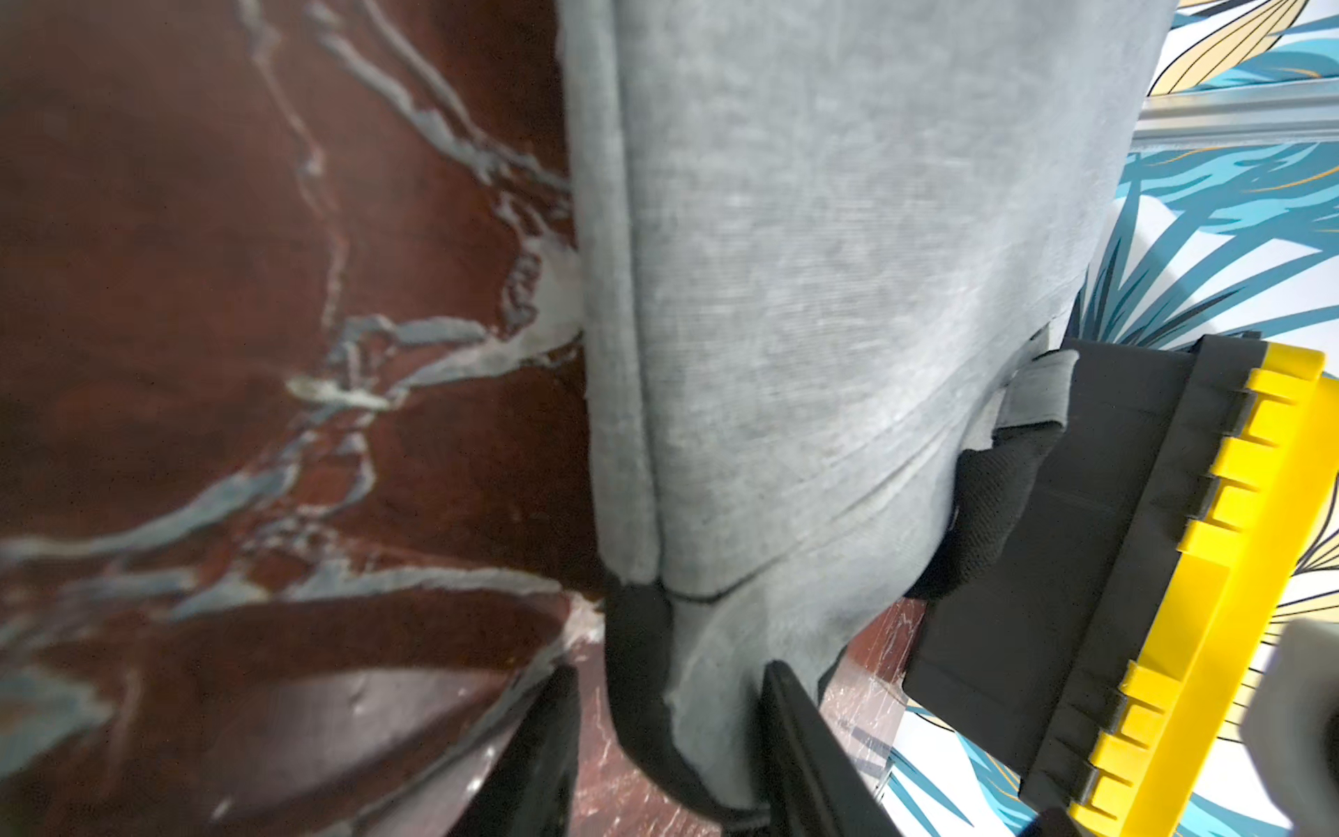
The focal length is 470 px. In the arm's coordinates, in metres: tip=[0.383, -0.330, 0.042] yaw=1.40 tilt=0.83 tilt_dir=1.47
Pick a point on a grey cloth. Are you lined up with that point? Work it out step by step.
Grey cloth: at (844, 172)
Going straight down, the gripper lands at: (668, 682)
Error right in the image ≈ 0.016 m
Error up in the image ≈ 0.087 m
Image right, in the arm's axes = (cos(yaw), sin(yaw)) = (cos(1.40), sin(1.40)) = (0.170, 0.985)
Image up, in the arm's axes = (-sin(yaw), cos(yaw)) = (-0.985, 0.170)
Move = error right · image right + error up · image up = 0.016 · (0.170, 0.985) + 0.087 · (-0.985, 0.170) = (-0.083, 0.031) m
Target = tip + move = (0.383, -0.330) + (-0.083, 0.031) = (0.300, -0.299) m
Distance to move = √((-0.083)² + 0.031²) = 0.089 m
Lined up (within 0.02 m)? 0.089 ≥ 0.02, so no
